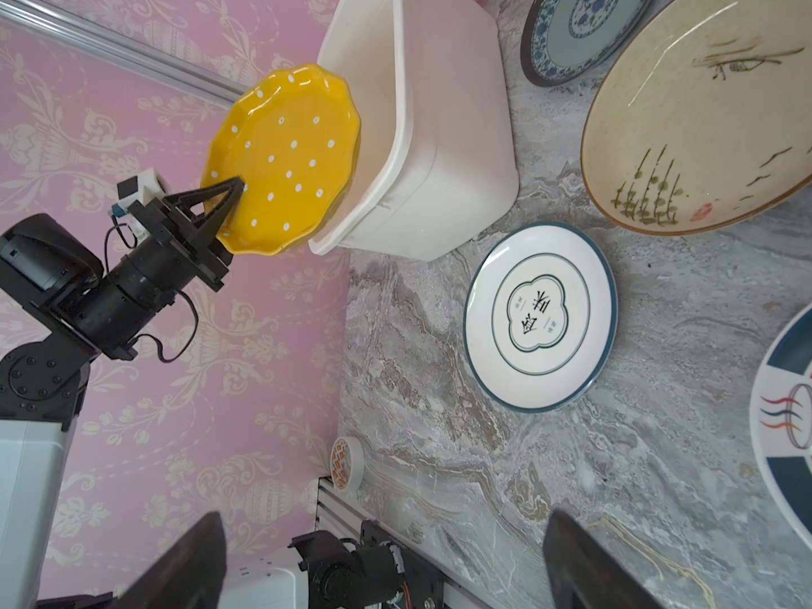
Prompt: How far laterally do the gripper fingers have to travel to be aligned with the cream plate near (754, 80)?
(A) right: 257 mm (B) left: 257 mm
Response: A

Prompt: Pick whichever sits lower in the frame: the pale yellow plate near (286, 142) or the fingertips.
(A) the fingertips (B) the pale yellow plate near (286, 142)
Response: A

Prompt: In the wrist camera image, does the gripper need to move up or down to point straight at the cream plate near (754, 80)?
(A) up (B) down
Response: A

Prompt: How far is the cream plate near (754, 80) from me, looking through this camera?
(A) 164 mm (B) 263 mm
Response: B

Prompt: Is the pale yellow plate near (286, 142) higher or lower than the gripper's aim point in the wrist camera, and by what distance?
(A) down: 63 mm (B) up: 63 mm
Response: B

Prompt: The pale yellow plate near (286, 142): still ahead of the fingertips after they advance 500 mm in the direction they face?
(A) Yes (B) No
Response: B

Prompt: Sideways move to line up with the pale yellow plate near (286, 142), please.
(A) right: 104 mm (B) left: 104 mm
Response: B

